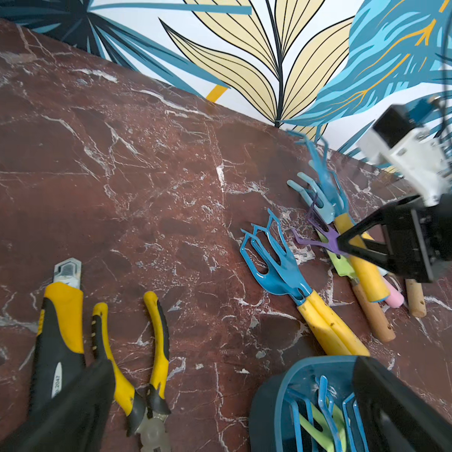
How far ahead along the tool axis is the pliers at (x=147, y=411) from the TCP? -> about 2.1 inches
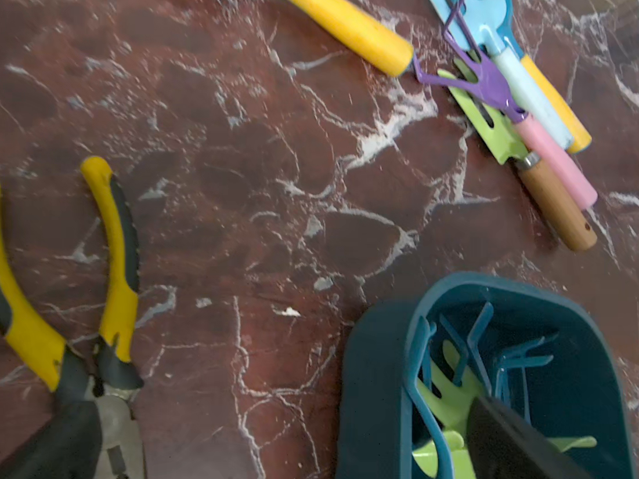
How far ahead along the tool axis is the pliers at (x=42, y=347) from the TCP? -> about 1.8 inches
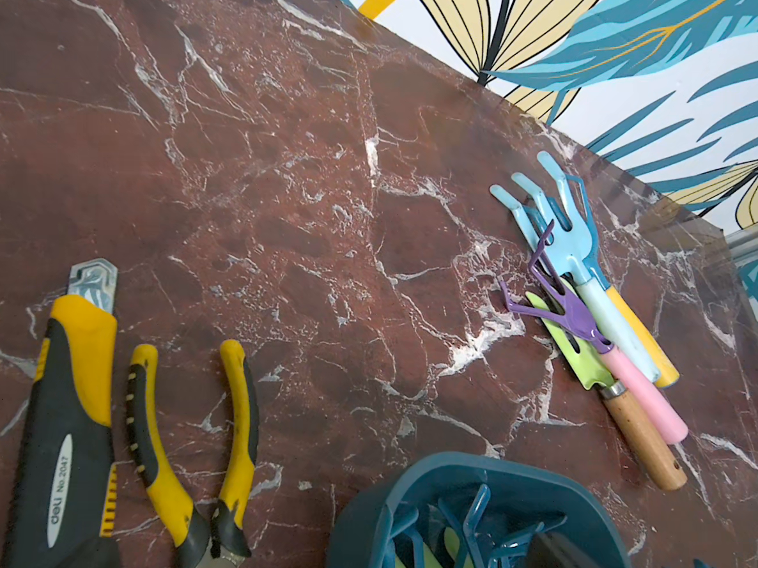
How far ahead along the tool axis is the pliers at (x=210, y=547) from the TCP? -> about 2.5 inches
